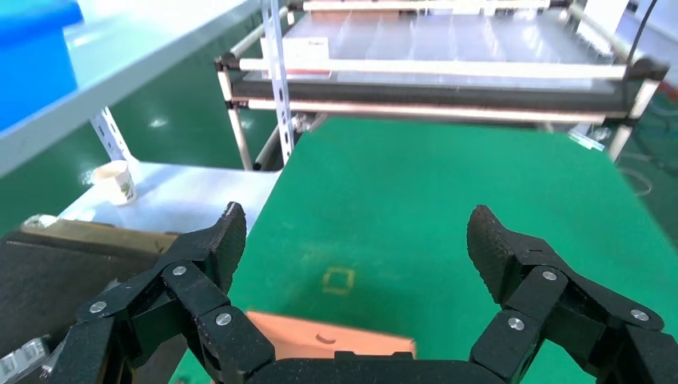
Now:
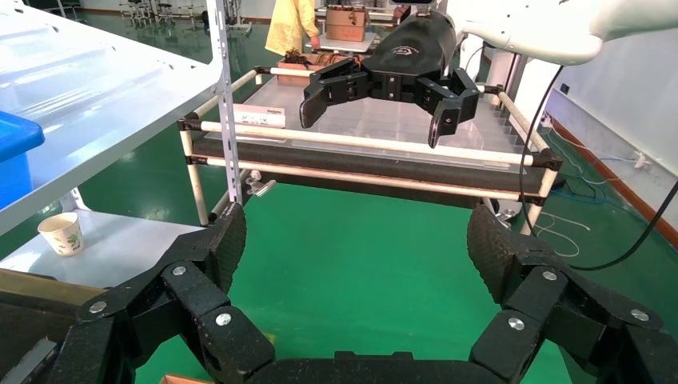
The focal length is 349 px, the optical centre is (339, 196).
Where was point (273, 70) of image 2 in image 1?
[305, 6]
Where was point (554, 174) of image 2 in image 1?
[654, 87]
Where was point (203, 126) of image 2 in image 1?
[242, 66]
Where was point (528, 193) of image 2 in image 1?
[617, 113]
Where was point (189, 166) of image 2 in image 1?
[230, 111]
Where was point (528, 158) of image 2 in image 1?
[619, 72]
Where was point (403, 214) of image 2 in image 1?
[476, 141]
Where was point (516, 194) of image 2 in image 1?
[601, 117]
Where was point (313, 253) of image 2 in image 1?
[381, 185]
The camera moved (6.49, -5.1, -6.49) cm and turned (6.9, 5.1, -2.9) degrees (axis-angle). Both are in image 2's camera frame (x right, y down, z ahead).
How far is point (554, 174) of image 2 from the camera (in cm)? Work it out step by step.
Match in image 1: (654, 87)
Lens distortion: small
Corrected for the turn = (654, 87) rotated by (-6.9, -5.1, 2.9) degrees = (598, 151)
Parallax in x = 598 − 554 = 44 px
Pixels from centre = 598 − 339 = 259 px
Depth = (focal length × move right − pixels from centre × move ahead) / parallax = (349 × 6.49 − 259 × (-6.49)) / 44 = (2265.01 − (-1680.91)) / 44 = 3945.92 / 44 = 89.7 cm
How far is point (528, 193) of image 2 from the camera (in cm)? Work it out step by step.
Match in image 1: (617, 113)
Lens distortion: small
Corrected for the turn = (617, 113) rotated by (-6.9, -5.1, 2.9) degrees = (568, 172)
Parallax in x = 568 − 528 = 40 px
Pixels from centre = 568 − 339 = 229 px
Depth = (focal length × move right − pixels from centre × move ahead) / parallax = (349 × 6.49 − 229 × (-6.49)) / 40 = (2265.01 − (-1486.21)) / 40 = 3751.22 / 40 = 93.8 cm
